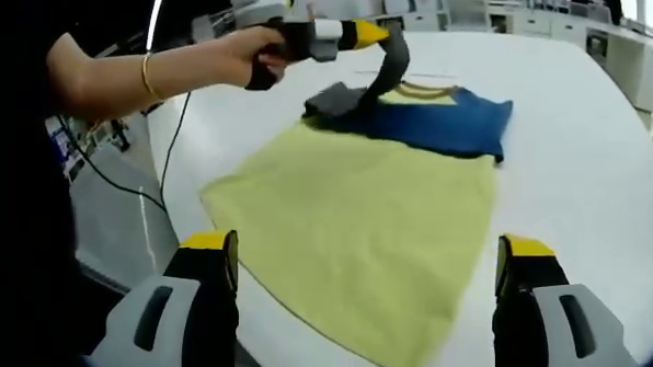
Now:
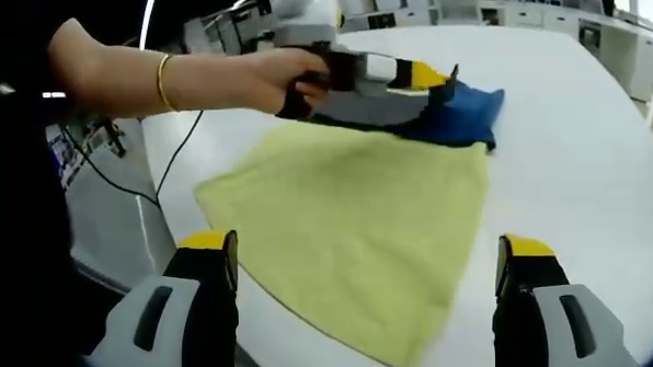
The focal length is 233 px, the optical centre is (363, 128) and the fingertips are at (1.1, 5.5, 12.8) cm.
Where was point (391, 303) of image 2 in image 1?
[395, 308]
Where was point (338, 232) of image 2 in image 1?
[342, 237]
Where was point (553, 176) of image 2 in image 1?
[559, 190]
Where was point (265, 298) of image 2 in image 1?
[269, 300]
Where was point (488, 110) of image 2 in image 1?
[496, 121]
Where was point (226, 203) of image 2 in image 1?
[230, 204]
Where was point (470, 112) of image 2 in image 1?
[478, 122]
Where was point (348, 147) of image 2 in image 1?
[355, 153]
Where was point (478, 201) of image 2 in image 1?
[486, 212]
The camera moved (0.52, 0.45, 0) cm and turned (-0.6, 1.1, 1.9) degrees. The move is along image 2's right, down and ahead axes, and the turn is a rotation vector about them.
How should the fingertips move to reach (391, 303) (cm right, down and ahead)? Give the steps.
Match in image 1: (395, 308)
Lens distortion: too large to triangulate
Depth by eye ≈ 13.3 cm
Right of the camera ≈ 2.0 cm
Down from the camera ≈ 12.7 cm
Offset = (right, down, depth) - fingertips = (2.0, 12.7, 13.3) - (1.1, 5.5, 12.8) = (0.9, 7.2, 0.5) cm
Would closing now pinch that exact spot? no
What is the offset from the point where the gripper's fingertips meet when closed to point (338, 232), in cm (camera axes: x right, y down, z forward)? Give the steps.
Match in image 1: (342, 237)
Lens distortion: small
Without the rotation = (342, 237) rotated by (0.6, -1.1, -1.9) degrees = (341, 235)
Disparity in x = 341 - 338 = 3 px, too small to triangulate
Depth by eye ≈ 20.1 cm
Right of the camera ≈ -2.3 cm
Down from the camera ≈ 9.7 cm
Offset = (right, down, depth) - fingertips = (-2.3, 9.7, 20.1) - (1.1, 5.5, 12.8) = (-3.4, 4.2, 7.3) cm
Would closing now pinch that exact spot? no
